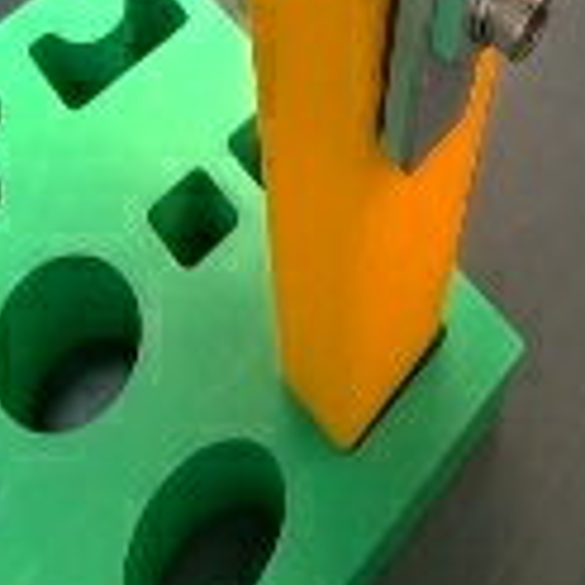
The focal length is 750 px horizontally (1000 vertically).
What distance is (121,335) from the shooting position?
30.8 cm

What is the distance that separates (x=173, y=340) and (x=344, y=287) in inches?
3.86

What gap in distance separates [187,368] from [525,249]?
0.163 m

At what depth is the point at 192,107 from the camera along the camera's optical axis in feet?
0.989

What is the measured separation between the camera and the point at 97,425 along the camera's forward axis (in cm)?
25.0

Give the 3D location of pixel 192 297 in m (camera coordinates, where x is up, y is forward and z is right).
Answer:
(-0.001, 0.268, -0.036)

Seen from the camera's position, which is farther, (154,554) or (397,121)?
(154,554)

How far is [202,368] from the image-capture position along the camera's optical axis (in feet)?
0.845

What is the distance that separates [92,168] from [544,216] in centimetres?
20.1

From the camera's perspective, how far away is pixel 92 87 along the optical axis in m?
0.334

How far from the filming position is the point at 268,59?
14.8 centimetres

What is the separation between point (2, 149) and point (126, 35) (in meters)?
0.070

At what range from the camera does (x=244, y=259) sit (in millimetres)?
274

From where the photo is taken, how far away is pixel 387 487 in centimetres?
24.2

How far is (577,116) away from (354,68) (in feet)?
0.881

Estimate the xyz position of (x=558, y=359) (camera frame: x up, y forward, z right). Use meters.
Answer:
(-0.021, 0.313, 0.111)

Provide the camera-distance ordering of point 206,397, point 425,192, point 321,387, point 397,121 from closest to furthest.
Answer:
point 397,121, point 425,192, point 321,387, point 206,397

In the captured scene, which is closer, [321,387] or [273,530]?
[321,387]

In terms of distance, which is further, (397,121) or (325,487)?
(325,487)

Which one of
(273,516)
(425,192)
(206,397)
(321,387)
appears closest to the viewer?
(425,192)

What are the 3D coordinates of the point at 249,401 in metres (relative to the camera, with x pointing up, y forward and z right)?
(-0.027, 0.253, -0.014)

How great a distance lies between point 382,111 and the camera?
0.465 ft

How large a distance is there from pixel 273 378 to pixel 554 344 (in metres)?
0.131
